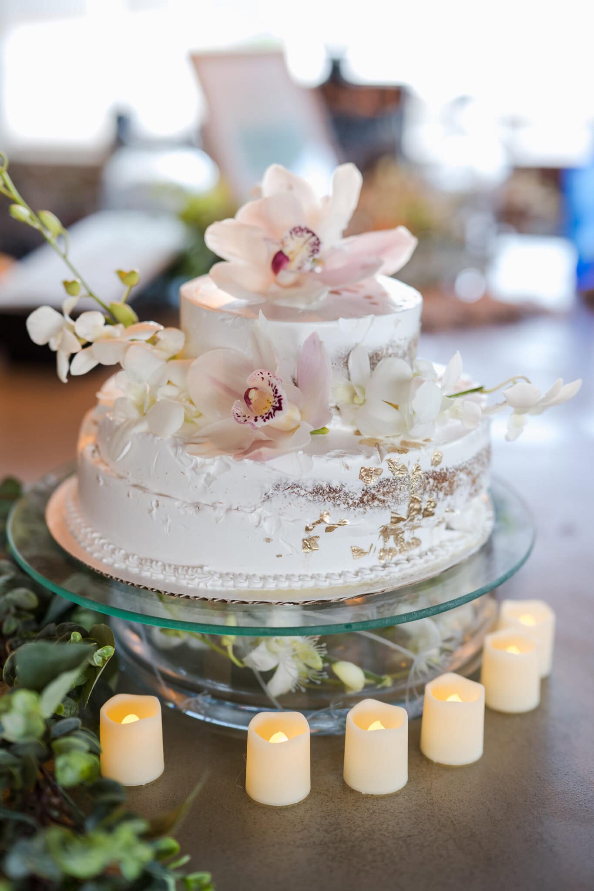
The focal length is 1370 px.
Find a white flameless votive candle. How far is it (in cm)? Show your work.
Pixel: (278, 758)
Opposite edges: (277, 806), (279, 712)
Size in the image = √((279 - 277)² + (806 - 712)²) = 94 px
True size ≈ 5.4 cm
Distance from the camera = focal length · true size / size in the image = 1370 · 5.4 / 94 = 78.7 cm
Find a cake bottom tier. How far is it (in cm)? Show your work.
Pixel: (253, 584)
Opposite edges: (75, 541), (474, 551)
Size in the image = √((474 - 75)² + (551 - 541)²) = 399 px
True size ≈ 23.8 cm
Distance from the camera = focal length · true size / size in the image = 1370 · 23.8 / 399 = 81.7 cm
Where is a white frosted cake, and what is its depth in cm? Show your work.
Pixel: (281, 418)
Opposite edges: (50, 507), (575, 382)
Size in the image = √((575 - 50)² + (507 - 382)²) = 540 px
True size ≈ 31.7 cm
Distance from the camera = focal length · true size / size in the image = 1370 · 31.7 / 540 = 80.4 cm
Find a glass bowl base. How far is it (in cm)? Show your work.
Pixel: (317, 693)
Opposite edges: (132, 677), (480, 653)
Size in the image = √((480 - 132)² + (677 - 653)²) = 349 px
True size ≈ 21.8 cm
Distance from the camera = focal length · true size / size in the image = 1370 · 21.8 / 349 = 85.6 cm
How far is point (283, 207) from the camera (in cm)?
81.3
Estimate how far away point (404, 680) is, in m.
0.87
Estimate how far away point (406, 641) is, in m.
0.87
